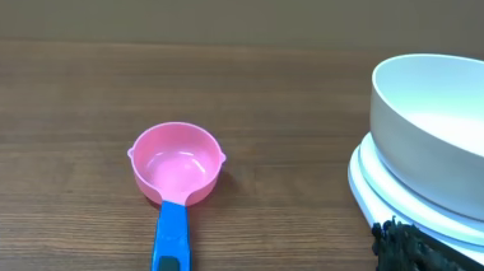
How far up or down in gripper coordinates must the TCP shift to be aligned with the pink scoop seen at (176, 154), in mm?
down 137 mm
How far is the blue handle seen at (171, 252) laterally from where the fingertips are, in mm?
left 16 mm
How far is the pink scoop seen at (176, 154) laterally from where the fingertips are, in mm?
left 17 mm
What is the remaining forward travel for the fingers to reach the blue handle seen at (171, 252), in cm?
13.0 cm
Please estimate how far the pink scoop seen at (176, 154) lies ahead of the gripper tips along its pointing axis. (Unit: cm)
23.8 cm
